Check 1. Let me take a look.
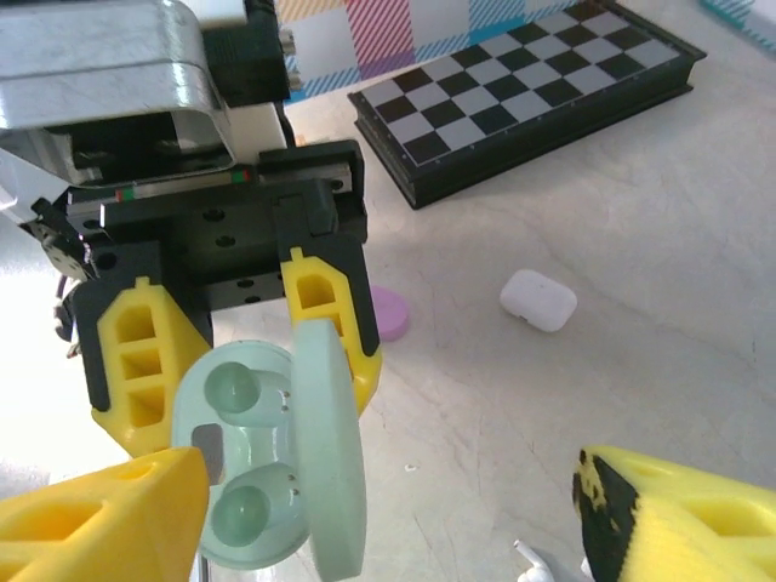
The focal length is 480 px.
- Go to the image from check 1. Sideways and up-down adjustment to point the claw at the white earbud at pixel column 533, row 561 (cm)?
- 9.8 cm to the right, 22.4 cm down
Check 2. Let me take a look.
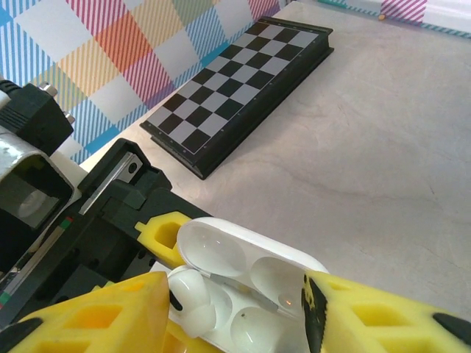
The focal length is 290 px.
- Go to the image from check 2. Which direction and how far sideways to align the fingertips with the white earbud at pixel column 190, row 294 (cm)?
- 1.6 cm to the left
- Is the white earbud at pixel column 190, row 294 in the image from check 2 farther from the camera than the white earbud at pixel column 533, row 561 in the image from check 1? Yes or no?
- no
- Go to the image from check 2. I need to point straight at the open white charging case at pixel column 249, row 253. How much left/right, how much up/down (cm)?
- 0.5 cm to the right, 0.6 cm up
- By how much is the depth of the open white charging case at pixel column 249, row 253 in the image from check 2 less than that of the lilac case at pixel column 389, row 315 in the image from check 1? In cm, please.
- 31.2 cm
